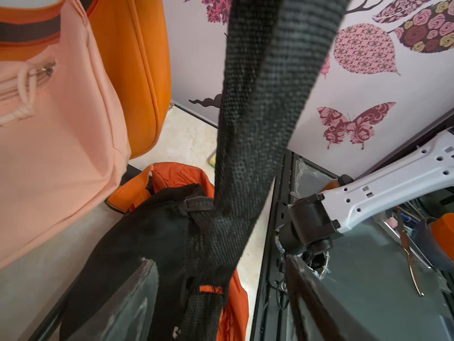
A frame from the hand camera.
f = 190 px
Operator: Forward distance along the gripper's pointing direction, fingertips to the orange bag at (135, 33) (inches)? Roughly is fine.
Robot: 5 in more.
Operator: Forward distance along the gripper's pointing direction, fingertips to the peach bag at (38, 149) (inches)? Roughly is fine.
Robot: 3 in more.
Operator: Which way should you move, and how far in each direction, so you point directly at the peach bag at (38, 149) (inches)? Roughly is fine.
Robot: 5 in left and 1 in up to line up with the peach bag at (38, 149).
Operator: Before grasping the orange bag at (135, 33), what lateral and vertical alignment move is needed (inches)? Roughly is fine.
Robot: Go 3 in left and 4 in up.
